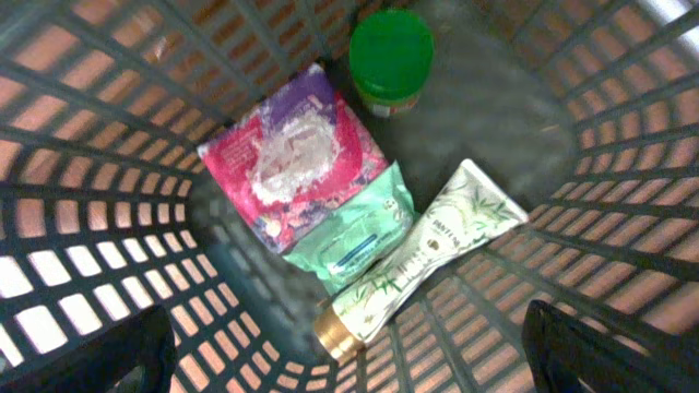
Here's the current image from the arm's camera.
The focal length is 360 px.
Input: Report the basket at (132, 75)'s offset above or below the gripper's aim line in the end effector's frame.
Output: up 4.5 centimeters
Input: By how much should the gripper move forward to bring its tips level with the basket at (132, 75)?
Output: approximately 15.1 centimeters
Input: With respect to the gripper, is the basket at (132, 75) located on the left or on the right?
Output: left
